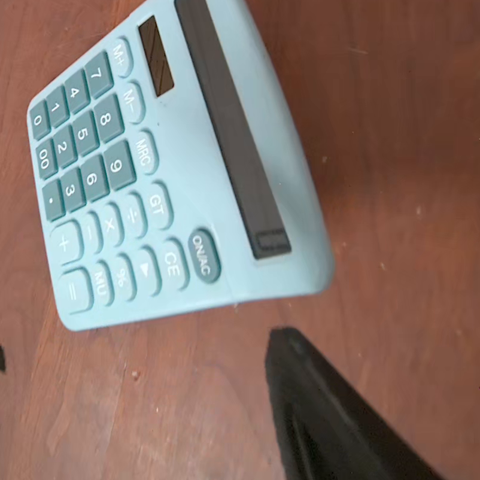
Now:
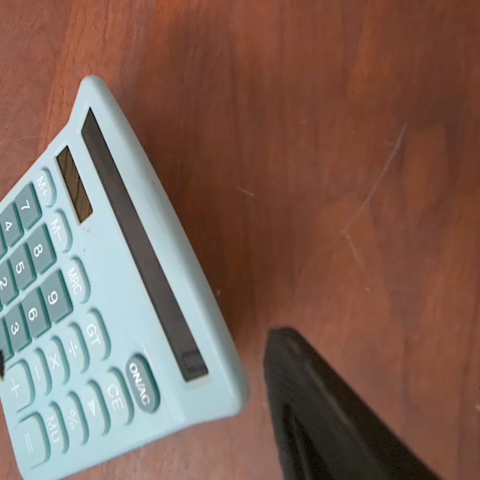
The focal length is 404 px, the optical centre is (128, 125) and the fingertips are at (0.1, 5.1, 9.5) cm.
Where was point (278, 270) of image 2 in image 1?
[397, 127]
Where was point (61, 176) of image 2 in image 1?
[142, 47]
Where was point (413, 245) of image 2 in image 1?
out of view
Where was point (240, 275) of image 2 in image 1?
[350, 138]
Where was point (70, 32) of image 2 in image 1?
out of view
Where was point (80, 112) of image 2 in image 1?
out of view
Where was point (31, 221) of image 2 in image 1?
[100, 90]
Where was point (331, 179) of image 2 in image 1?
[464, 21]
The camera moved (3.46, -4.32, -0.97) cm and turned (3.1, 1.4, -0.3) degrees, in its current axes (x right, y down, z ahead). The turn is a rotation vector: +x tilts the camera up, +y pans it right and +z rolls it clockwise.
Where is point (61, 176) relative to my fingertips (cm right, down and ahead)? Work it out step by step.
Match in image 1: (142, 47)
Lens distortion: small, but non-square pixels can throw off triangulation
Depth ≈ 15.6 cm
Right of the camera ≈ -2.6 cm
Down from the camera ≈ 1.8 cm
From the fingertips = (right, down, depth) - fingertips = (-2.6, 1.8, 15.6) - (0.1, 5.1, 9.5) = (-2.7, -3.3, 6.1) cm
Between the fingers? no
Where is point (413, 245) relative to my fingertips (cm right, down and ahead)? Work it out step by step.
Match in image 1: out of view, so can't triangulate
Depth ≈ 13.3 cm
Right of the camera ≈ 9.4 cm
Down from the camera ≈ 3.7 cm
From the fingertips = (right, down, depth) - fingertips = (9.4, 3.7, 13.3) - (0.1, 5.1, 9.5) = (9.3, -1.4, 3.8) cm
Between the fingers? no
